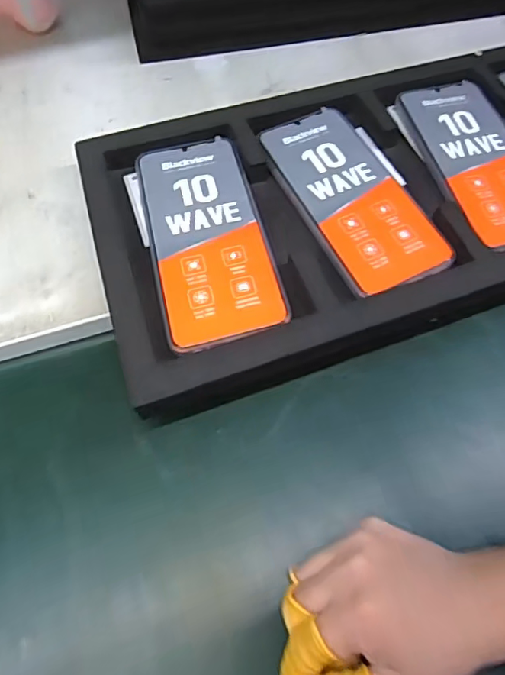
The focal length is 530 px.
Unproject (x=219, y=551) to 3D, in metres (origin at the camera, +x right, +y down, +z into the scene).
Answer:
(-0.018, 0.115, 0.335)

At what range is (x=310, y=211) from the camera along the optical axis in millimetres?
380

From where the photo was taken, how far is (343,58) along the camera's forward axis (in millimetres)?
482

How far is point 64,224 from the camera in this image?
0.401m

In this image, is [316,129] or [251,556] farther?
[316,129]

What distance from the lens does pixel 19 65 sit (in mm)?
490

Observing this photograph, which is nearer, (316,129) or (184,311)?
(184,311)

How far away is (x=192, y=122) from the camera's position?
0.410m

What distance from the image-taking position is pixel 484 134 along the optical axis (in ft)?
1.336

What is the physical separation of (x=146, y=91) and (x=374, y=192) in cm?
24.0

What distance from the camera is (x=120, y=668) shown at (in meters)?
0.313

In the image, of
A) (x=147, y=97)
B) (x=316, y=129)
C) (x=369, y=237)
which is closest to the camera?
(x=369, y=237)

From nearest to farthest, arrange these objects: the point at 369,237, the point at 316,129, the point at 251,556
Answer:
the point at 251,556 < the point at 369,237 < the point at 316,129

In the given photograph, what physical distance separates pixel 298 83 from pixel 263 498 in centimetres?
36.1

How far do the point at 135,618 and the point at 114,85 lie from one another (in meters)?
0.416

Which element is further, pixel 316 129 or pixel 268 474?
pixel 316 129

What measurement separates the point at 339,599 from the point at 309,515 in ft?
0.211

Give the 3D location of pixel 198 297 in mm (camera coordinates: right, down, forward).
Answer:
(-35, -30, 351)

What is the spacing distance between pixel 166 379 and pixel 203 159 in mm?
178

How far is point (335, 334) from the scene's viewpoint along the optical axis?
13.50 inches

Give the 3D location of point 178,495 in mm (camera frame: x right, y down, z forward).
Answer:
(-43, 87, 342)

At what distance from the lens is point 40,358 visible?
1.197ft

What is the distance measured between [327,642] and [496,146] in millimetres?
357
